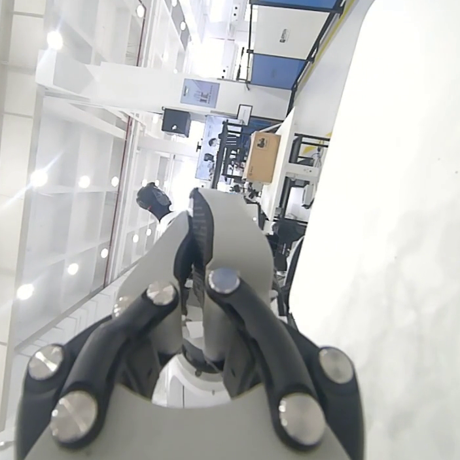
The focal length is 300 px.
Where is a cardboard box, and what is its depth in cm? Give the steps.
Location: (260, 167)
Edge pixels: (257, 182), (266, 132)
Apparent span = sqrt((266 - 257)^2 + (182 - 132)^2) = 51 px
Physical span: about 27.6 cm
Depth = focal length * physical span / apparent span = 300 * 27.6 / 51 = 162.4 cm
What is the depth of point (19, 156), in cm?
352.6
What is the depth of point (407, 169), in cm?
28.9
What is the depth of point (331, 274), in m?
0.439
